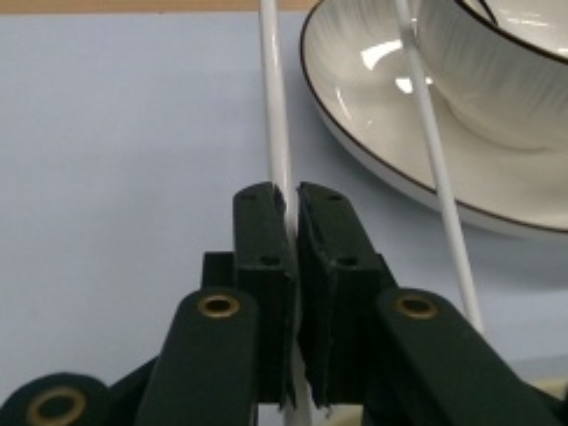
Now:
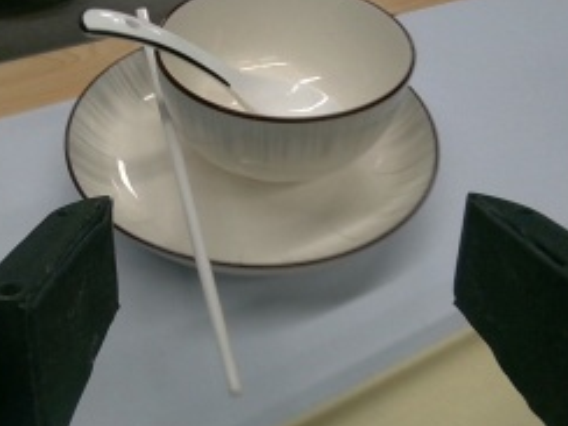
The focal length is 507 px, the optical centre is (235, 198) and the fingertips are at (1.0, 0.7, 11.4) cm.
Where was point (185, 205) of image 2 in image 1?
[428, 134]
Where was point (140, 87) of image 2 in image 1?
[368, 15]
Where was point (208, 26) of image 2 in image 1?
out of view
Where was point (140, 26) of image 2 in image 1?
out of view
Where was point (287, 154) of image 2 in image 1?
[562, 110]
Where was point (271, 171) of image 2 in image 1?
[525, 128]
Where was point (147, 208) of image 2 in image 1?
[361, 131]
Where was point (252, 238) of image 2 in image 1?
[473, 193]
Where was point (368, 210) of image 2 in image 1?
out of view
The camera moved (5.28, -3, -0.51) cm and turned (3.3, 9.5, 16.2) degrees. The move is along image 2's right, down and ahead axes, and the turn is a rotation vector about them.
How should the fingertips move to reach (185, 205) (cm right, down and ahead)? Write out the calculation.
Match in image 1: (428, 134)
Lens distortion: small
With the camera's turn undone = (428, 134) rotated by (-3.3, -9.5, -16.2) degrees = (317, 128)
Disparity in x = 317 - 185 = 132 px
Pixels from centre = 317 - 235 = 82 px
Depth = (focal length * move right - pixels from centre * move ahead) / disparity = (507 * 5.28 - 82 * (-0.51)) / 132 = (2676.96 - (-41.82)) / 132 = 2718.78 / 132 = 20.6 cm
Right of the camera = (x - centre x) * depth / focal length = (185 - 235) * 20.6 / 507 = -2.0 cm
Down from the camera = (y - centre y) * depth / focal length = (205 - 198) * 20.6 / 507 = 0.3 cm
From the fingertips = (right, down, depth) - fingertips = (-2.0, 0.3, 20.6) - (1.0, 0.7, 11.4) = (-3.0, -0.4, 9.2) cm
Between the fingers? no
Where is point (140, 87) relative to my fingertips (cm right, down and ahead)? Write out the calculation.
Match in image 1: (368, 15)
Lens distortion: small
With the camera's turn undone = (368, 15) rotated by (-3.3, -9.5, -16.2) degrees = (231, 34)
Disparity in x = 231 - 140 = 91 px
Pixels from centre = 231 - 235 = -4 px
Depth = (focal length * move right - pixels from centre * move ahead) / disparity = (507 * 5.28 - (-4) * (-0.51)) / 91 = (2676.96 - 2.04) / 91 = 2674.92 / 91 = 29.4 cm
Right of the camera = (x - centre x) * depth / focal length = (140 - 235) * 29.4 / 507 = -5.5 cm
Down from the camera = (y - centre y) * depth / focal length = (87 - 198) * 29.4 / 507 = -6.4 cm
From the fingertips = (right, down, depth) - fingertips = (-5.5, -6.4, 29.4) - (1.0, 0.7, 11.4) = (-6.5, -7.1, 18.0) cm
Between the fingers? no
